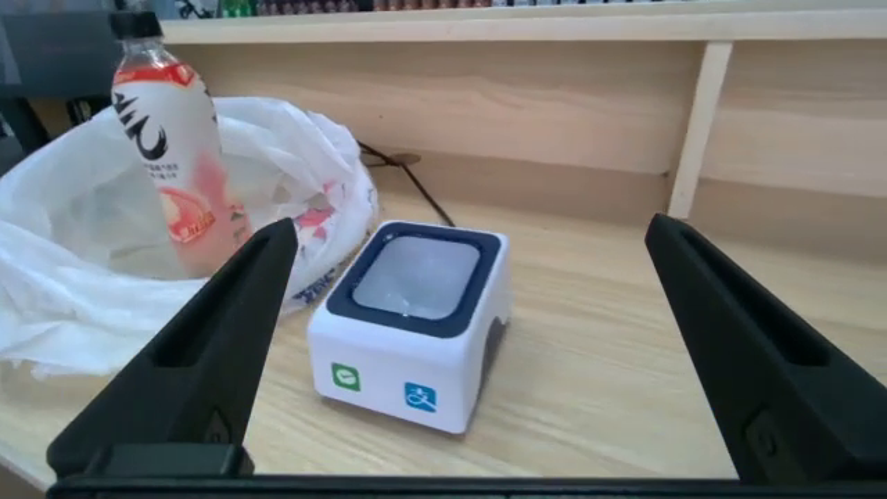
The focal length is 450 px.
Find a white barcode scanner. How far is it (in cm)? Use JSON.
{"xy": [410, 326], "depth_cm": 24.1}
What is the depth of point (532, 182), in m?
0.515
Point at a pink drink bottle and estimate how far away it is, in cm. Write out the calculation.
Location: (172, 153)
Endpoints: (140, 154), (216, 121)
Apparent size = sqrt((216 - 140)**2 + (154 - 121)**2) = 83 px
Actual size ~ 6.0 cm
Distance = focal length * actual size / apparent size = 450 * 6.0 / 83 = 32.5 cm
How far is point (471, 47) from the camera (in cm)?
53.1
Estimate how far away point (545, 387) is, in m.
0.275
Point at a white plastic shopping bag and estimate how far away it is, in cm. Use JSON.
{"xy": [83, 290], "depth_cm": 32.7}
